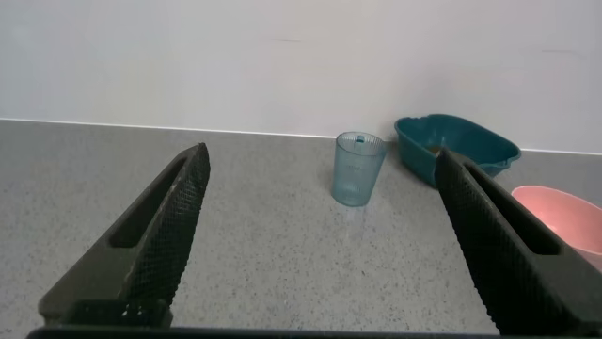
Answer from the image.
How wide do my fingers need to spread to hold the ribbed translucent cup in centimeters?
6.9
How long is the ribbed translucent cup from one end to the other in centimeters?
12.7
